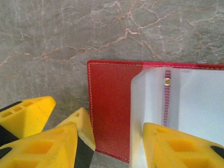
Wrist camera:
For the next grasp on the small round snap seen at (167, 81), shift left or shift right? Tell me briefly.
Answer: Right.
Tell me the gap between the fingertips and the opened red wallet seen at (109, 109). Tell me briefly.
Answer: 7 centimeters from the fingertips.
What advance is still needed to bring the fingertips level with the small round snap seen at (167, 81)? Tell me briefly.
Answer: 4 centimeters from the fingertips.
